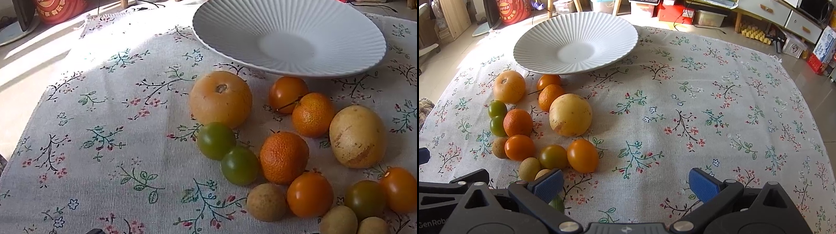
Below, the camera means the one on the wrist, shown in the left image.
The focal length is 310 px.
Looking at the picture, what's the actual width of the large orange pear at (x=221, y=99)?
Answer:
About 50 millimeters
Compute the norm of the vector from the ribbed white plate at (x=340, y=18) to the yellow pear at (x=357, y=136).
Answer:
About 206 millimeters
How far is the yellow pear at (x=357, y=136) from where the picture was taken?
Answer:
About 200 millimeters
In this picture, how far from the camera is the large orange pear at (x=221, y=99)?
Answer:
About 230 millimeters
